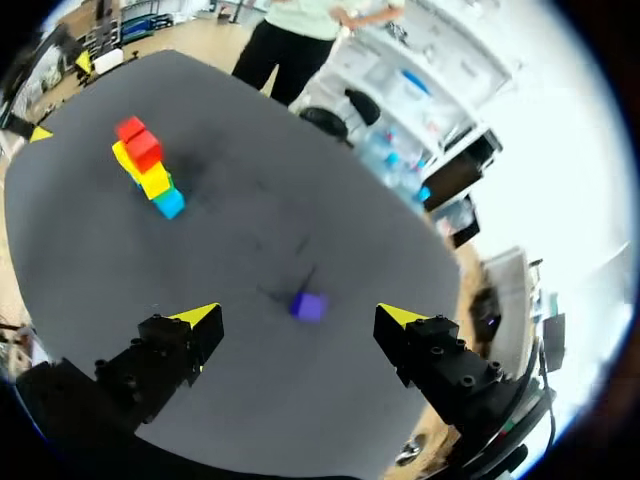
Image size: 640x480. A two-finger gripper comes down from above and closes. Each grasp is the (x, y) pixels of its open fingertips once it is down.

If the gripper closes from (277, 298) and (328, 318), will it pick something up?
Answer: Yes

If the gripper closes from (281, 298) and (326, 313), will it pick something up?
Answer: Yes

